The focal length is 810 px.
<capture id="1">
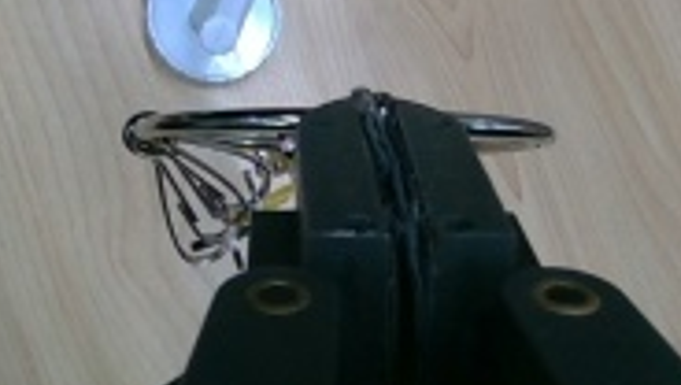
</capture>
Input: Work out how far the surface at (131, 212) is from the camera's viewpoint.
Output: 34.6 centimetres
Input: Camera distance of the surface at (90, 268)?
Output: 34.2 centimetres
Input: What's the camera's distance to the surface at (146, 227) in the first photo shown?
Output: 34.8 centimetres
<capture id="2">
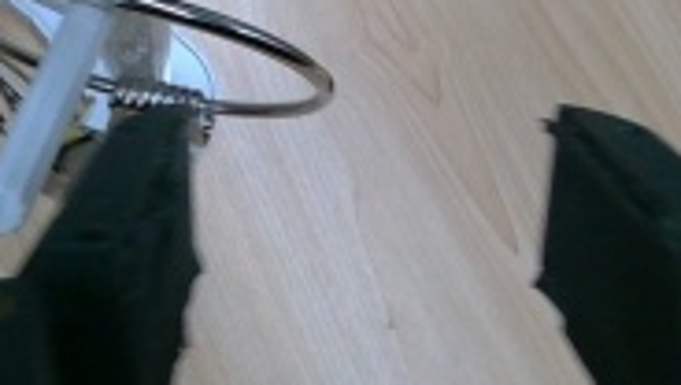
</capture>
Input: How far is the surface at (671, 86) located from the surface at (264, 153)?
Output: 18.8 centimetres
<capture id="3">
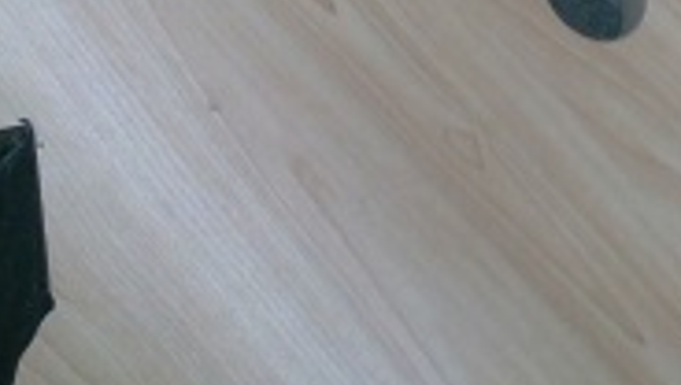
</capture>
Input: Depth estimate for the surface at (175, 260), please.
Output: 28.0 centimetres
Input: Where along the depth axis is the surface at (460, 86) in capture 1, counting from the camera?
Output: 38.3 centimetres
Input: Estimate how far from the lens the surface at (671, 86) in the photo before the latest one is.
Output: 36.8 centimetres
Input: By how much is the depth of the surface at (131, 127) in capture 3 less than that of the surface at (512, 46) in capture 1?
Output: 10.6 centimetres
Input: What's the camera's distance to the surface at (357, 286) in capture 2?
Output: 33.4 centimetres
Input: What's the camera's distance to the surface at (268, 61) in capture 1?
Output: 36.1 centimetres
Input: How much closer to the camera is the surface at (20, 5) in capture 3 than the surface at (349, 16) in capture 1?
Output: 9.1 centimetres
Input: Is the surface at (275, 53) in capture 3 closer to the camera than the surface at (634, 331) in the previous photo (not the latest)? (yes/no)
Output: No
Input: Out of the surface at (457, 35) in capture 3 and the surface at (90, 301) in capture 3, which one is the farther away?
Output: The surface at (457, 35) in capture 3
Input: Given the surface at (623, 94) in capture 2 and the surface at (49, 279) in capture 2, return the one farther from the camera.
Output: The surface at (623, 94) in capture 2
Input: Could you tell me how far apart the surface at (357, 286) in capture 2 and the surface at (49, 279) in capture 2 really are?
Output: 26.8 centimetres
